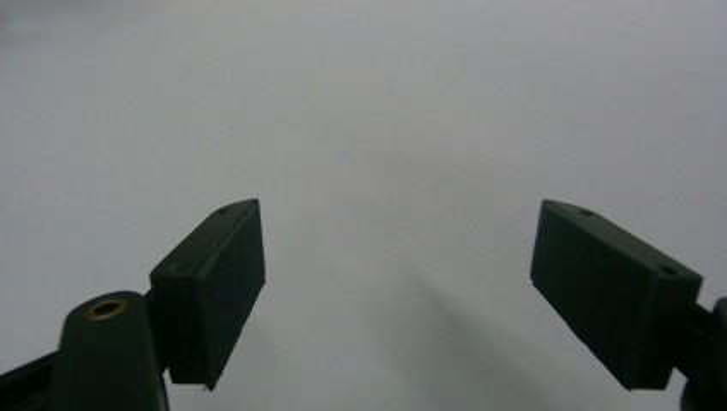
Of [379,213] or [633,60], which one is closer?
[379,213]

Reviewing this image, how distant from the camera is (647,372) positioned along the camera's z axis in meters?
0.067

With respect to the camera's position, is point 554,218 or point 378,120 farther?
point 378,120

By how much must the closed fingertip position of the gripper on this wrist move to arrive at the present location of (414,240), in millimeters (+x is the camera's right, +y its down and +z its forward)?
(12, 8, 40)

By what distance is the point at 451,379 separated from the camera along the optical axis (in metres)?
0.121

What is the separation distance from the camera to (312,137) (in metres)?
0.191

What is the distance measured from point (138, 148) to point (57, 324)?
0.093m

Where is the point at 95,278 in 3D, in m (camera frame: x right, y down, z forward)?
(-0.110, 0.030, 0.151)

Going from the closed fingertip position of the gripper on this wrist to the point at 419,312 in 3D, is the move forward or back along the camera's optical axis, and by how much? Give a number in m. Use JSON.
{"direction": "forward", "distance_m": 0.023}

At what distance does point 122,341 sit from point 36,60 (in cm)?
29.9

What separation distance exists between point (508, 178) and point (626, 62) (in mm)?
116

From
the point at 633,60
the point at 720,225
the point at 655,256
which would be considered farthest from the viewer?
the point at 633,60

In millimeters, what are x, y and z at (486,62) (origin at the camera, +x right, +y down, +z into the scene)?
(72, -84, 217)

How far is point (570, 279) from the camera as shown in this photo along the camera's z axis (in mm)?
83

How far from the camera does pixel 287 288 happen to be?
5.66 inches

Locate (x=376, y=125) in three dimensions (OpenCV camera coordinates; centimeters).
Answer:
(0.7, -4.1, 19.3)

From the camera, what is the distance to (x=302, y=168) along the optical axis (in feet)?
0.588

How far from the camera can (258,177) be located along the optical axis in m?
0.178

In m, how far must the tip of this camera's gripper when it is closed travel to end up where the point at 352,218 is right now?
0.050

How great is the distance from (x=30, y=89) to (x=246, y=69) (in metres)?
0.139

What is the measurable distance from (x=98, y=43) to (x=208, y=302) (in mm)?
288

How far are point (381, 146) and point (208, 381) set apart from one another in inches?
5.34

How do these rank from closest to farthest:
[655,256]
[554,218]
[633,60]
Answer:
1. [655,256]
2. [554,218]
3. [633,60]

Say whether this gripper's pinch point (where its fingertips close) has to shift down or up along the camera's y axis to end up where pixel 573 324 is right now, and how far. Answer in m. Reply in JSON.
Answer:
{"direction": "down", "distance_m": 0.020}

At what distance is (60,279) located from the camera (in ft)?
0.498

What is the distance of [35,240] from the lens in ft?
0.539

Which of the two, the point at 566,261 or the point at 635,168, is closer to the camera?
the point at 566,261
